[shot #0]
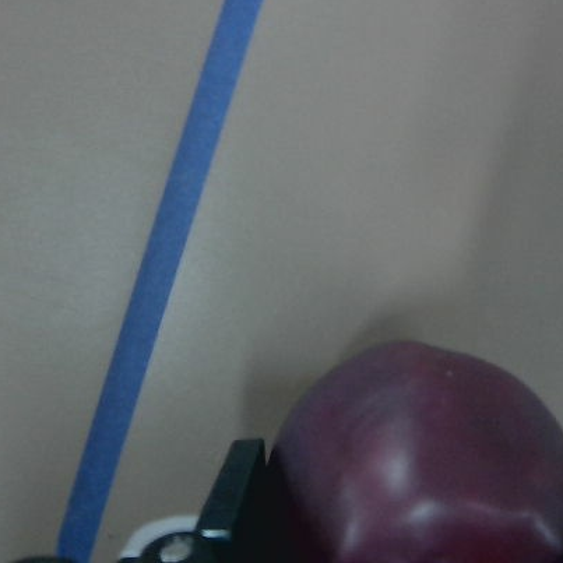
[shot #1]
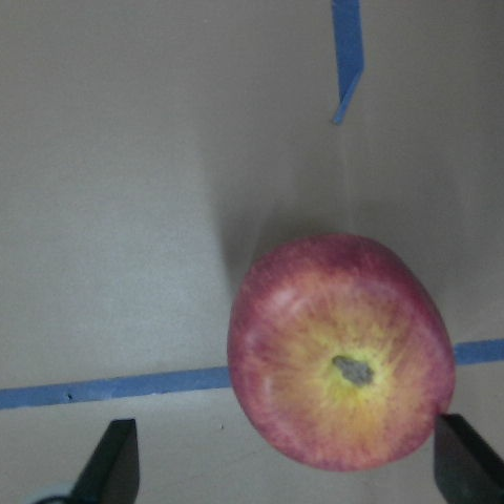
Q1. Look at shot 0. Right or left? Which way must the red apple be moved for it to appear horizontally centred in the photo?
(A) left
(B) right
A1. (A) left

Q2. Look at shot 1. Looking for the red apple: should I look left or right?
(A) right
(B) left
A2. (A) right

